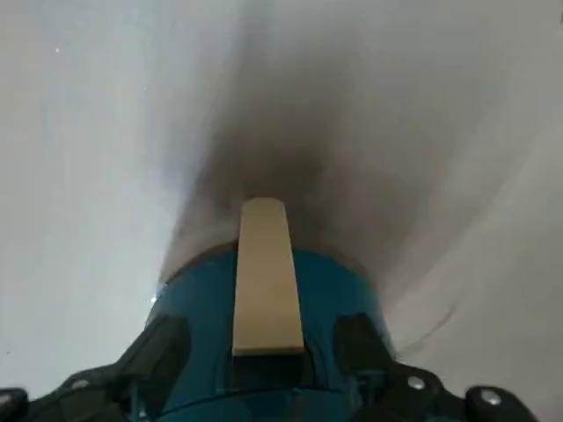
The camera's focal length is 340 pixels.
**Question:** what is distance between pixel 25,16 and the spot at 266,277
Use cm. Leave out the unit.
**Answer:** 20.0

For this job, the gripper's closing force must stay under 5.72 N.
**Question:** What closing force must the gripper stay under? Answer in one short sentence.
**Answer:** The closing force must stay under 5.72 N.

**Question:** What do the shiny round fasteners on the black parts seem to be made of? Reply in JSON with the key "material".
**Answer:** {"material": "metal"}

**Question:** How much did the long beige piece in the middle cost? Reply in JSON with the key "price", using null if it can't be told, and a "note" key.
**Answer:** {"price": null, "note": "The photo does not show what the beige piece cost."}

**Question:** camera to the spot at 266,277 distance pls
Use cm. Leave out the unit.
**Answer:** 18.8

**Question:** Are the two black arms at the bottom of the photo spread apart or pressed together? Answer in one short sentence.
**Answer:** The two black arms are spread apart.

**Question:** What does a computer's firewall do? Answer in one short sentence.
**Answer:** A firewall filters network traffic to block unwanted connections.

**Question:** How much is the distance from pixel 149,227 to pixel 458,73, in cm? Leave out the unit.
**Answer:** 25.6

